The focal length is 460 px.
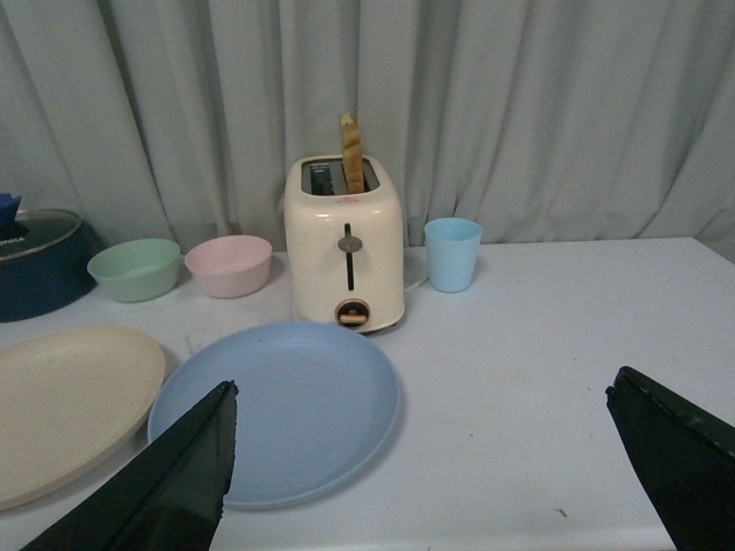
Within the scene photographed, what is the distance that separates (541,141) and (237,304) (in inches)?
19.25

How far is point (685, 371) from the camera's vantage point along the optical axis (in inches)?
19.30

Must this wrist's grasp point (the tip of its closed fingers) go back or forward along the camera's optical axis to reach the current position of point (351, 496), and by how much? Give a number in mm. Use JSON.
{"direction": "forward", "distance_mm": 265}

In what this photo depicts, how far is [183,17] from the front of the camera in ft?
1.753

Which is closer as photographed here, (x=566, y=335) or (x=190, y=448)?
(x=190, y=448)

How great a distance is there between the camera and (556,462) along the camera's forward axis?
39.2 centimetres

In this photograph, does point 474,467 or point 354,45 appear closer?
point 474,467

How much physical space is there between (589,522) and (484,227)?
471 millimetres

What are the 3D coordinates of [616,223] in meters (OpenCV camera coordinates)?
(0.406, -0.095, 0.744)

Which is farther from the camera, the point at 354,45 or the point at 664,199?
the point at 664,199

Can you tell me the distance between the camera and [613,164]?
2.199ft

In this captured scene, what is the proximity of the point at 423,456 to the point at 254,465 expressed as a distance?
0.146 meters

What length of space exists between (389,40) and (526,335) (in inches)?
15.52

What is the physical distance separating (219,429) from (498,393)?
41.9cm

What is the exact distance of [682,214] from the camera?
2.412 feet

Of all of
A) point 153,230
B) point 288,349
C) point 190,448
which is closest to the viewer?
point 190,448

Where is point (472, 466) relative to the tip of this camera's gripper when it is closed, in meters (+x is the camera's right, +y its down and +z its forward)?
(0.082, 0.136, 0.289)

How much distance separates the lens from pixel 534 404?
0.451 meters

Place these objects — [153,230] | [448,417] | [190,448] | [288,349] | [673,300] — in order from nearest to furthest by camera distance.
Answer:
[190,448] → [448,417] → [288,349] → [673,300] → [153,230]

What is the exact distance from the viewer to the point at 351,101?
60.8 cm

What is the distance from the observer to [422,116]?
627 millimetres

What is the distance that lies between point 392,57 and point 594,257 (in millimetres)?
433

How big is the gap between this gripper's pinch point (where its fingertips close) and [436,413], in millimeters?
362

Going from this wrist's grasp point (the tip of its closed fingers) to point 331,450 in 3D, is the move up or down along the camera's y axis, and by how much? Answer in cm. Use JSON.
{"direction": "down", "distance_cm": 12.6}

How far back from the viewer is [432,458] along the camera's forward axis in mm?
397

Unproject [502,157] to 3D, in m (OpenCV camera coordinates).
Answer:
(0.195, -0.179, 0.661)

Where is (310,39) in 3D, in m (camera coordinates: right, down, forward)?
(-0.070, -0.297, 0.558)
